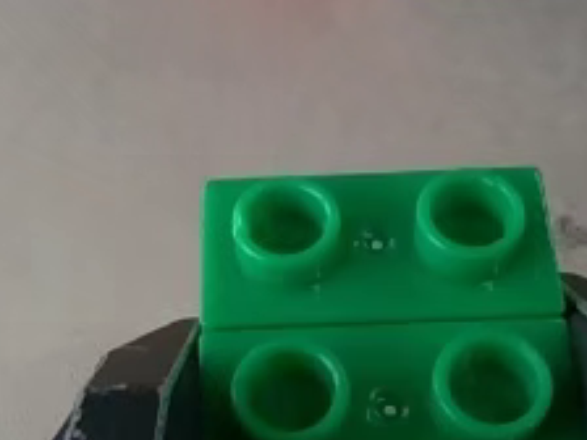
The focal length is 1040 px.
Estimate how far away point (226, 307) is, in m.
0.095
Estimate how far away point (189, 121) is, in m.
0.163
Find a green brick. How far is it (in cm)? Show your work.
Location: (402, 247)
Edges: (203, 254), (548, 241)
Size in pixels = √((548 - 203)² + (254 - 241)²) = 345 px
True size ≈ 3.2 cm
Depth = focal length × true size / size in pixels = 1040 × 3.2 / 345 = 9.6 cm
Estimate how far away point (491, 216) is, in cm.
9.6
